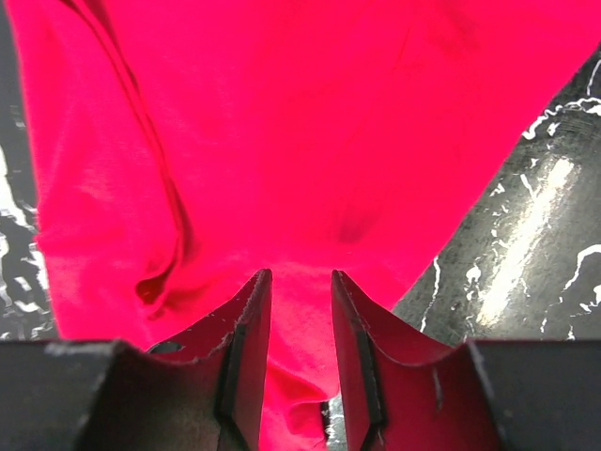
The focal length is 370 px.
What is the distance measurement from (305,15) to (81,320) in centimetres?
20.9

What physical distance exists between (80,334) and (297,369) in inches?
5.45

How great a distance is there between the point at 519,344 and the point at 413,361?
1.1 cm

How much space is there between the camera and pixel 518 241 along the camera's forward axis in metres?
0.161

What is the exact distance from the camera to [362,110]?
14.7cm

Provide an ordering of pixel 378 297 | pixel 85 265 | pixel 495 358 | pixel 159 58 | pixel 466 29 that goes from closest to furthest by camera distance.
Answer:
pixel 495 358 < pixel 466 29 < pixel 159 58 < pixel 378 297 < pixel 85 265

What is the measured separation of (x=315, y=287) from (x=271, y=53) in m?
0.106

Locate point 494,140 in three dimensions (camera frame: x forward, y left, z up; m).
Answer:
(0.143, -0.074, 0.035)

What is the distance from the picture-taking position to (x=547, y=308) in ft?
0.565

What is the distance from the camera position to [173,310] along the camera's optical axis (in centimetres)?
19.4

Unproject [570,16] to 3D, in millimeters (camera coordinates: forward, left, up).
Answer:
(120, -88, 70)

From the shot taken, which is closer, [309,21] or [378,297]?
[309,21]

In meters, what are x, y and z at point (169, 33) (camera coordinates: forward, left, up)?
(0.144, 0.053, 0.077)

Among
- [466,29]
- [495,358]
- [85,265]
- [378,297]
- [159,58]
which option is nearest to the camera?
[495,358]

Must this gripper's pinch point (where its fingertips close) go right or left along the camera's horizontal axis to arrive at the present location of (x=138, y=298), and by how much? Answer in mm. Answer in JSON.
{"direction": "left", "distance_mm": 78}

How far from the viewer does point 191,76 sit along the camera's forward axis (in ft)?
0.493

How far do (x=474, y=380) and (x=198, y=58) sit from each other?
5.94 inches

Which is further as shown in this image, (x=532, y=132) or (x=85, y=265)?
(x=85, y=265)

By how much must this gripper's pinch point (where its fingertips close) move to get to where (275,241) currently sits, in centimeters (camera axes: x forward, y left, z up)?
(2.5, 1.2, 1.4)

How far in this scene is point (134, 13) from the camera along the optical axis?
0.143 metres

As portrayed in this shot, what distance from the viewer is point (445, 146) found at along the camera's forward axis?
146 mm

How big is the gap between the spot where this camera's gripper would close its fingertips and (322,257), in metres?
0.027

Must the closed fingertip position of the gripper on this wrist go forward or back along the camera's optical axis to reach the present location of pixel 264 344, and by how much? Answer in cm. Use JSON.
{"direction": "back", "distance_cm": 3.0}

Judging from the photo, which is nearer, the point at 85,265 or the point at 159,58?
the point at 159,58

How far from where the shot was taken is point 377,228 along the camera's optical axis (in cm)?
16.3

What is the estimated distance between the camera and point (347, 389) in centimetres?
9.8

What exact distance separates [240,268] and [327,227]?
4.9 centimetres
